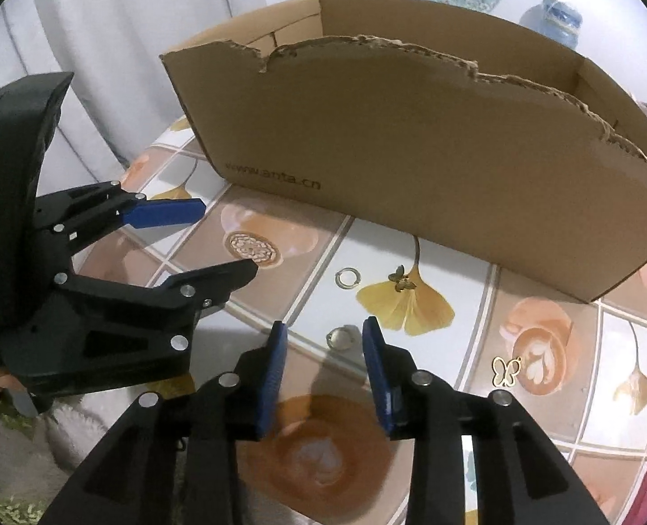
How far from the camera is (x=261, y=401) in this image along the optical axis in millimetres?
71

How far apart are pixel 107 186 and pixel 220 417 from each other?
15.2 centimetres

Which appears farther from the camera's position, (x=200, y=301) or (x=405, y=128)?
(x=200, y=301)

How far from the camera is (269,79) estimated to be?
89 mm

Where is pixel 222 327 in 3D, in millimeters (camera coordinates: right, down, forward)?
(-50, 32, 126)

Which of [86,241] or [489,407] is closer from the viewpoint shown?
[489,407]

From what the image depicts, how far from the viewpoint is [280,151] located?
0.416ft

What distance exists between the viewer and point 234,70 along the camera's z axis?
8.9 centimetres

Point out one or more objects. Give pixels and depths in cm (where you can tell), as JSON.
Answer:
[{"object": "ring", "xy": [340, 337]}, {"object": "tiled ginkgo-print table", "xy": [459, 273], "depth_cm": 12.9}, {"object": "cardboard box", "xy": [415, 144], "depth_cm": 9.1}]

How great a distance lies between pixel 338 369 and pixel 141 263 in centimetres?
13.8

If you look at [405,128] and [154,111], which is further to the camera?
[154,111]

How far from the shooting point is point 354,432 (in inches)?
3.90

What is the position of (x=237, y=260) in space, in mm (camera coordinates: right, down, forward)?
(-47, -1, 145)

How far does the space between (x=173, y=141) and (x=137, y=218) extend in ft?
0.416

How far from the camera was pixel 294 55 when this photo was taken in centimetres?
7.5

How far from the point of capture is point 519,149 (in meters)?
0.069

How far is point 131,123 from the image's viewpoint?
809 millimetres

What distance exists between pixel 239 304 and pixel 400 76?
4.73 inches
